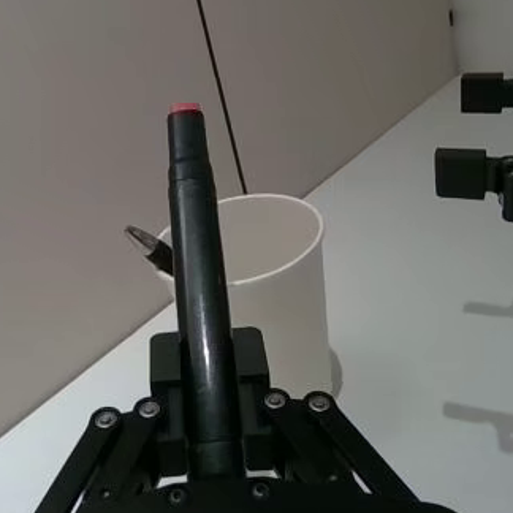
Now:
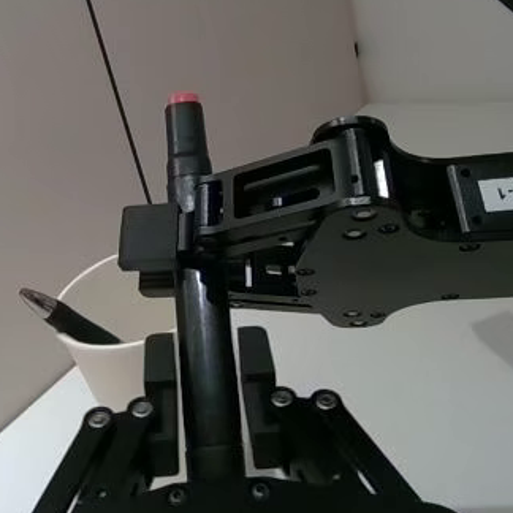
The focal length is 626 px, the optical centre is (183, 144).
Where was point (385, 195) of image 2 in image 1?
moved
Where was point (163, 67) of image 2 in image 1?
[259, 25]
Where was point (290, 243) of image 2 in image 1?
moved
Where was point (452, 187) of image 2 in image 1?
moved
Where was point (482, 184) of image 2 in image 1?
moved
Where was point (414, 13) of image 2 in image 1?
out of view
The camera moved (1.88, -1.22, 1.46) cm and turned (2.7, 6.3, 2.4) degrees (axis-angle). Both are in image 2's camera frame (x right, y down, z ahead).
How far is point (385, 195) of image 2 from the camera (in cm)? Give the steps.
Same point in image 1: it moved, so can't triangulate
Estimated depth ≈ 14.5 cm
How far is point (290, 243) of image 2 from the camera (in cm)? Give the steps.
Same point in image 1: it moved, so can't triangulate
Estimated depth ≈ 16.4 cm
